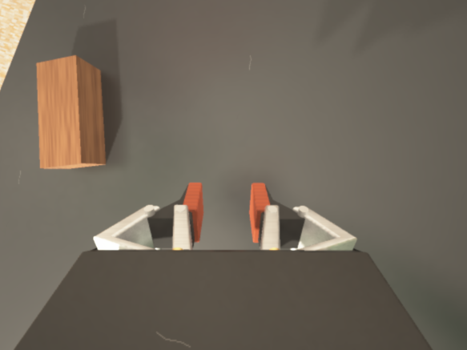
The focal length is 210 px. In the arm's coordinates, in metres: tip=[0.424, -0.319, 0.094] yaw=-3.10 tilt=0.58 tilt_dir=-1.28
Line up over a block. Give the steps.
Block: at (70, 114)
Going straight down, the gripper lands at: (241, 186)
Error right in the image ≈ -0.176 m
Error up in the image ≈ 0.075 m
Image right, in the arm's axes = (cos(yaw), sin(yaw)) = (cos(-3.10), sin(-3.10)) = (-0.999, -0.042)
Image up, in the arm's axes = (-sin(yaw), cos(yaw)) = (0.042, -0.999)
Move = error right × image right + error up × image up = -0.176 × (-0.999, -0.042) + 0.075 × (0.042, -0.999) = (0.179, -0.068) m
Target = tip + move = (0.424, -0.319) + (0.179, -0.068) = (0.603, -0.387) m
Length of the move = √(0.179² + (-0.068)²) = 0.191 m
Lined up before the move (within 0.02 m)? 0.191 ≥ 0.02, so no
